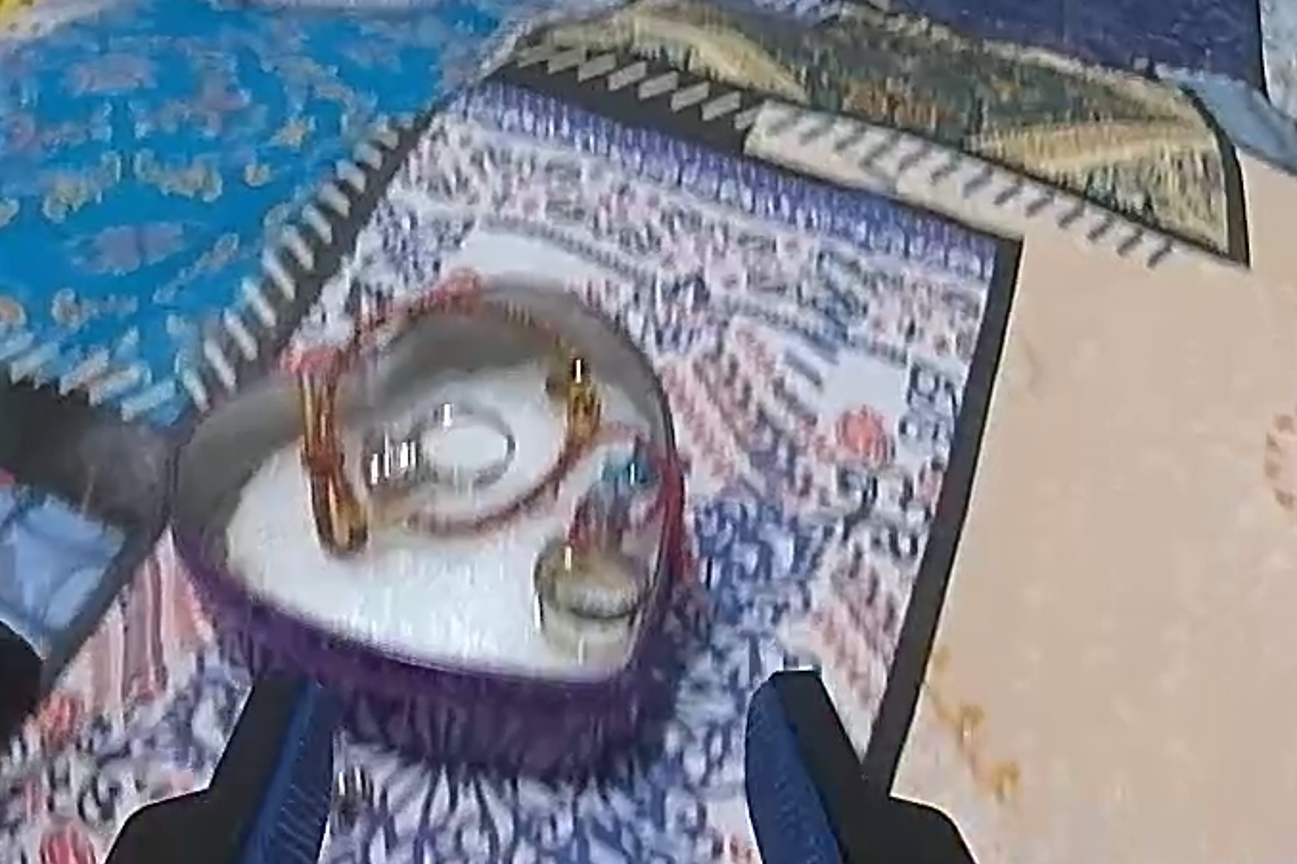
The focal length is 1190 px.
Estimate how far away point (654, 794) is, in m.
0.207
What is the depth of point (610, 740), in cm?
20.8
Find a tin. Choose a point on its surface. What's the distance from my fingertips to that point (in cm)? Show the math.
Where the fingertips would meet: pixel (531, 740), depth ≈ 12.9 cm
Tin: pixel (437, 681), depth ≈ 19.4 cm
Forward = object depth − fingertip depth = 19.4 − 12.9 = 6.5 cm
Right of the fingertips ≈ -1.5 cm
Down from the fingertips ≈ 0.8 cm
Distance = √(forward² + right² + down²) = √(6.5² + (-1.5)² + 0.8²) = 6.7 cm
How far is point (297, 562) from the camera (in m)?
0.220
